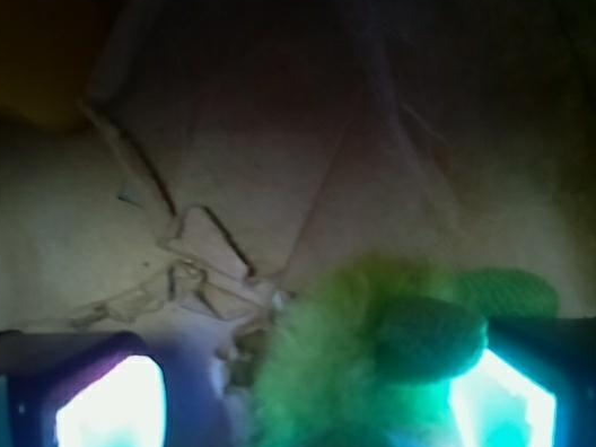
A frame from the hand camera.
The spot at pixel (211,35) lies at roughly 7.3 cm from the camera.
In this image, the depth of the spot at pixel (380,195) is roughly 7.3 cm.
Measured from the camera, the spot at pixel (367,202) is 7.3 cm away.
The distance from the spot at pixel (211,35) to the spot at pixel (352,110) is 3.2 cm.
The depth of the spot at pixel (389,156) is 7.3 cm.
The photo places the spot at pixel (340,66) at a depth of 7.3 cm.
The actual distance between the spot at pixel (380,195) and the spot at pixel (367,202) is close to 0.3 cm.
